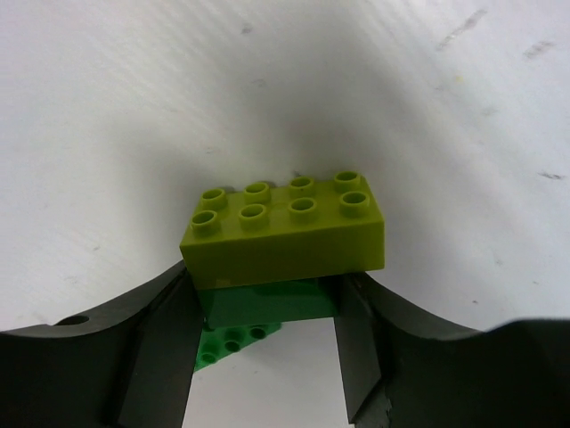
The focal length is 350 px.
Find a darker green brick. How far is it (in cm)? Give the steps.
Pixel: (267, 303)
Edges: (203, 310), (337, 296)
Apparent size = √((337 - 203)² + (310 - 296)²) = 135 px
Actual size ≈ 4.8 cm
Distance = focal length · actual size / apparent size = 350 · 4.8 / 135 = 12.4 cm
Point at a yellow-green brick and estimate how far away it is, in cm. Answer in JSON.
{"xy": [282, 234], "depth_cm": 10.4}
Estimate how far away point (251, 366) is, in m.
0.193
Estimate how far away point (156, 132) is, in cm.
12.7
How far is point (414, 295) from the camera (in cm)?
15.8
